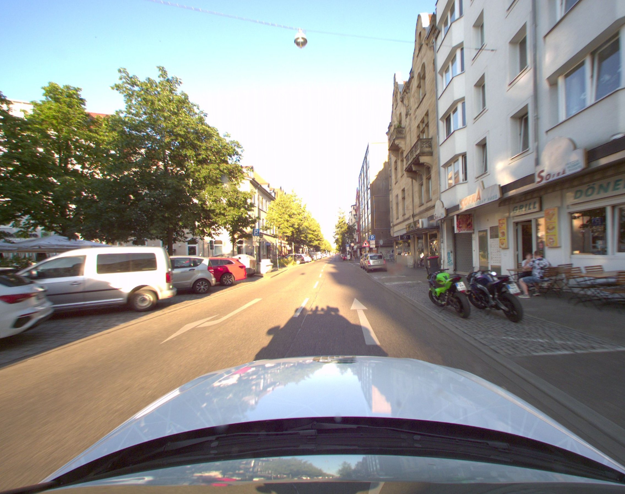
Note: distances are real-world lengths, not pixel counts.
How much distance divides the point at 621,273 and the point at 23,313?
11.2m

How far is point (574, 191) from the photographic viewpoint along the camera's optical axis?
7.17 m

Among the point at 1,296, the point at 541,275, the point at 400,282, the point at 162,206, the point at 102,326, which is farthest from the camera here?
the point at 162,206

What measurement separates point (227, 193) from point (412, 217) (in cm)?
1574

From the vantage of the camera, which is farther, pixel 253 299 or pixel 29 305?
pixel 253 299

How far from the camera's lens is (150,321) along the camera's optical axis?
672cm

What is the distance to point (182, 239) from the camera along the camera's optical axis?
1916 centimetres

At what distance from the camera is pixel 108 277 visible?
7.42m

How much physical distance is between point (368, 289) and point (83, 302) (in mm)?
9286

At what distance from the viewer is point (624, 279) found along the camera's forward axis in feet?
16.6

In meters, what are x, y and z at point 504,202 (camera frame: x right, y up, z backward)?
(7.59, 1.73, -10.02)

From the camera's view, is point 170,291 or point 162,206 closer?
point 170,291

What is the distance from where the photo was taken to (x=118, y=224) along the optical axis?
13583 mm

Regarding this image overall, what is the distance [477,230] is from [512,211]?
2834 mm

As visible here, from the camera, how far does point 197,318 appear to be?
6.84 metres

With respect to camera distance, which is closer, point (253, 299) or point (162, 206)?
point (253, 299)

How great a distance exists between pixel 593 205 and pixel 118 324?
1231 centimetres

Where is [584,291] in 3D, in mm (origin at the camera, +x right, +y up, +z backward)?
(6399, -1021, -5794)

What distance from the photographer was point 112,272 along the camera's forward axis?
749 centimetres

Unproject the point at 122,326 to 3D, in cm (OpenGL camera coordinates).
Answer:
(-422, -177, -627)

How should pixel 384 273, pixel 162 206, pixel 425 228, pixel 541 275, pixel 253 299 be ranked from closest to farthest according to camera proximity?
1. pixel 541 275
2. pixel 253 299
3. pixel 162 206
4. pixel 425 228
5. pixel 384 273

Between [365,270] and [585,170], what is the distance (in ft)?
59.9

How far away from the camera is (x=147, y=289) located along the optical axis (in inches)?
316
